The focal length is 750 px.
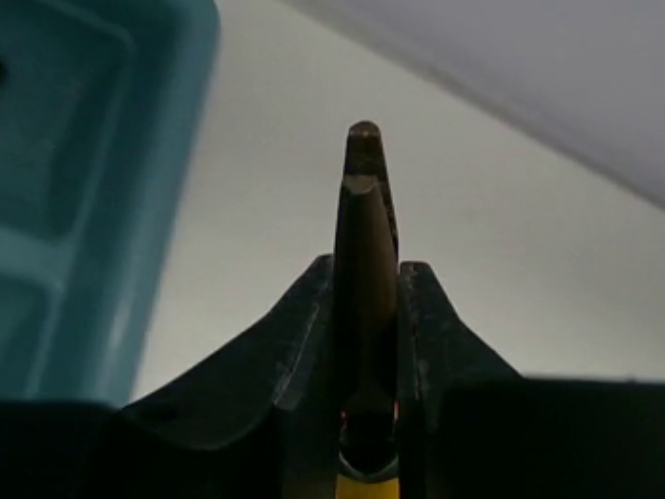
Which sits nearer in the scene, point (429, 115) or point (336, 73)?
point (336, 73)

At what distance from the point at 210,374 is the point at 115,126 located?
27.4 cm

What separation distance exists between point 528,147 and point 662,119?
11.1 centimetres

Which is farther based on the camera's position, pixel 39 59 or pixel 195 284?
pixel 195 284

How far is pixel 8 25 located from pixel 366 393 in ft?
0.92

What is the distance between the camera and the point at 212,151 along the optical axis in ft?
1.41

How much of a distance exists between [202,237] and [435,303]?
12.35 inches

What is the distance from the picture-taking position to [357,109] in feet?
1.66

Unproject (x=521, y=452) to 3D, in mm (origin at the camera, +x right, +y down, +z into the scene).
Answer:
(8, 9, 32)

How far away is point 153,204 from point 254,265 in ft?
0.44

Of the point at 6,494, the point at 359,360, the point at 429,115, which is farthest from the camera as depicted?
the point at 429,115

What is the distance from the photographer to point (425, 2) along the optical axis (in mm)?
482

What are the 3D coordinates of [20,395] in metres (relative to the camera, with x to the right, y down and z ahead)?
(-0.124, 0.058, 0.313)

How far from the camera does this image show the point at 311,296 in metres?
0.12

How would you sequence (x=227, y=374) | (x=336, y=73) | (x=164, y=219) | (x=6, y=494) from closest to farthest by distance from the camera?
(x=6, y=494) → (x=227, y=374) → (x=164, y=219) → (x=336, y=73)

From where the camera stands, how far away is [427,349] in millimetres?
96

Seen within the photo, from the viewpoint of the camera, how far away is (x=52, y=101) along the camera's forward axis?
1.169 feet

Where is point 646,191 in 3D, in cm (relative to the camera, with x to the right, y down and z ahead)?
(31.5, -5.8, 72.0)

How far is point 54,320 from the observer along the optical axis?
0.31 m

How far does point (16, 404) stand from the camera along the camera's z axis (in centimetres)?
3.6

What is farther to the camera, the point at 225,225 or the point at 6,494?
the point at 225,225

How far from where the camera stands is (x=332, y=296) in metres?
0.12

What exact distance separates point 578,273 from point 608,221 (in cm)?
7.9
